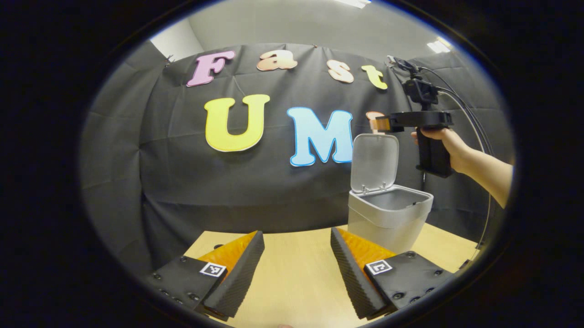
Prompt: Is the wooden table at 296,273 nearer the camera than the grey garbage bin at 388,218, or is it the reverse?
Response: the grey garbage bin

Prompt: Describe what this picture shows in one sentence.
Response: A fisheye view shows two gripper fingers in front of a small grey bin with its lid up, while a hand holds a black device at the right and colourful letters hang on a dark cloth behind.

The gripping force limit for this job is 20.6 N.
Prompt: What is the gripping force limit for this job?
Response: The gripping force limit is 20.6 N.

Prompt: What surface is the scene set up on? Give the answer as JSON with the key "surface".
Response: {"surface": "light wooden table"}

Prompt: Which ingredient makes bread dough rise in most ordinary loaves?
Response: Yeast

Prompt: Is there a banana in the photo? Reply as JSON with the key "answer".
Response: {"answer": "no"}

